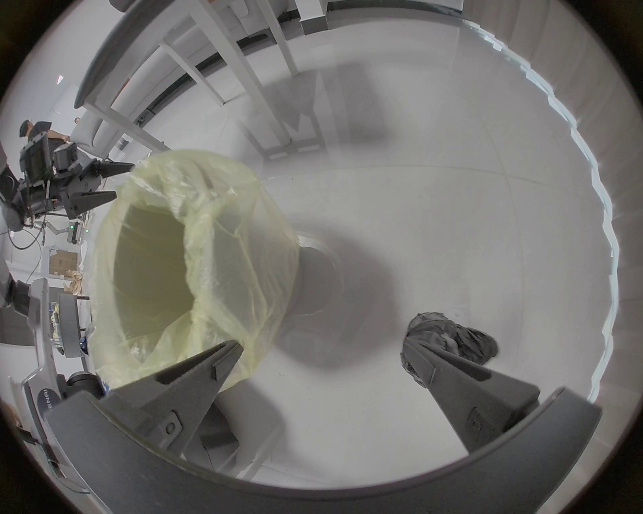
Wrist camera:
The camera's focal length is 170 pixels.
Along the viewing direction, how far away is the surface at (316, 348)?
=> approx. 30.6 centimetres
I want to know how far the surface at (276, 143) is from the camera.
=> approx. 39.5 centimetres
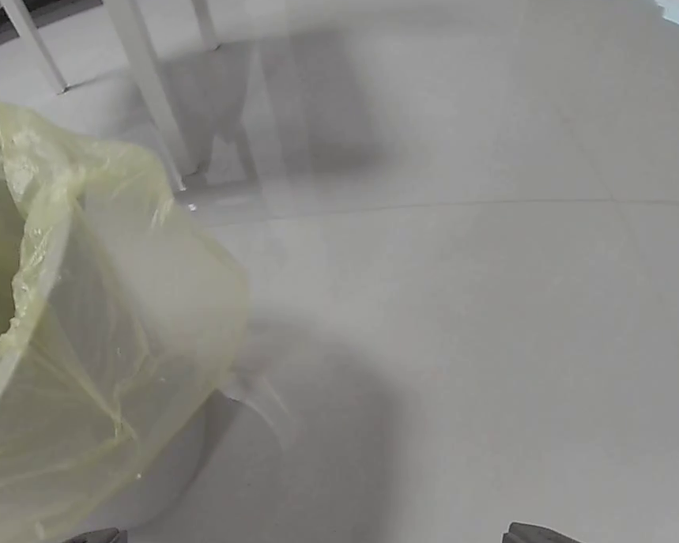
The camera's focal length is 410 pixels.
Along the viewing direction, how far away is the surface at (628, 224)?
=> approx. 42.9 centimetres
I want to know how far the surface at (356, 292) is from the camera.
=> approx. 39.1 centimetres
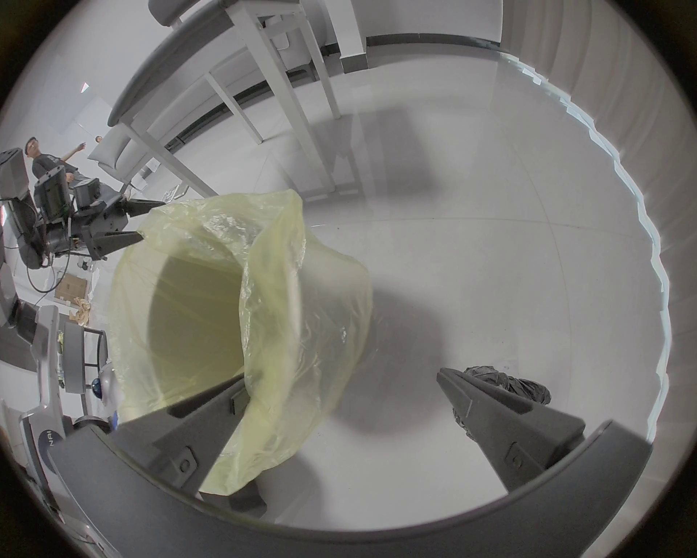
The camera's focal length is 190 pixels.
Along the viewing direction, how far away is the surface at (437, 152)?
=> approx. 40.5 centimetres
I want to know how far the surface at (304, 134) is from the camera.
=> approx. 28.7 centimetres
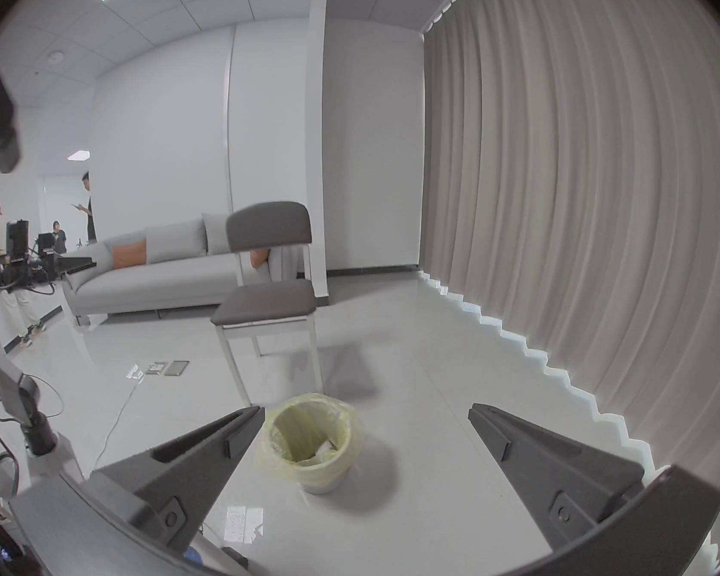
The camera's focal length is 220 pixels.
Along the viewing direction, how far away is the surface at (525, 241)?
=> approx. 110.5 centimetres
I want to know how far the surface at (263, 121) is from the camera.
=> approx. 179.6 centimetres
